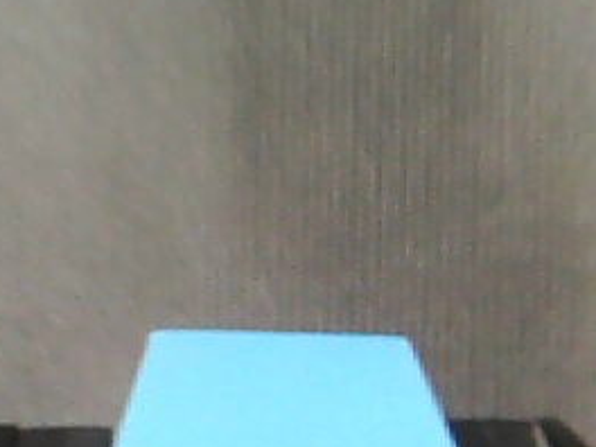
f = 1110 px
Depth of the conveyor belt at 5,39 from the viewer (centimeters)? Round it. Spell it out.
Twenty-two centimetres.
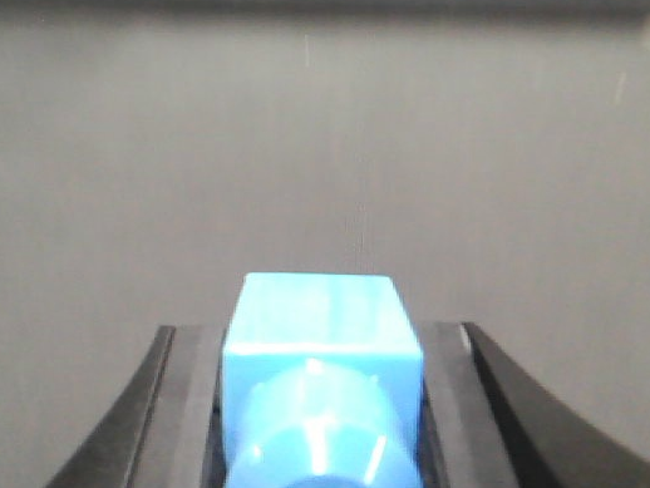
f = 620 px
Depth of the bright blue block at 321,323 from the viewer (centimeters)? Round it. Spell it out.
Ten centimetres.
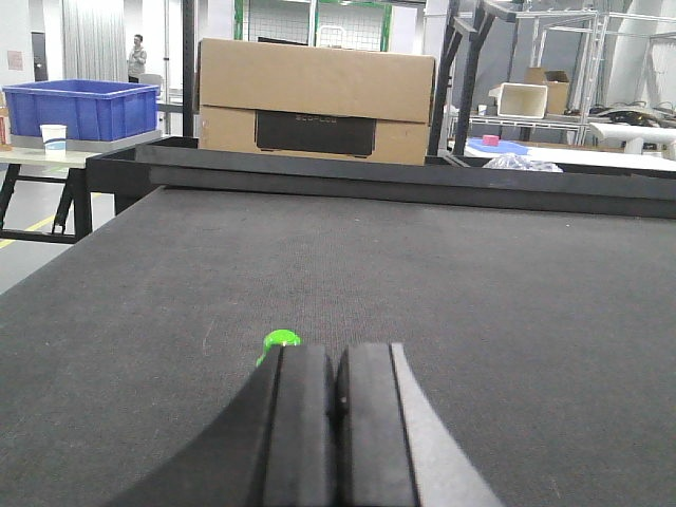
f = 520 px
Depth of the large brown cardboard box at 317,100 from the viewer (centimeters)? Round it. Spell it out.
One hundred centimetres.
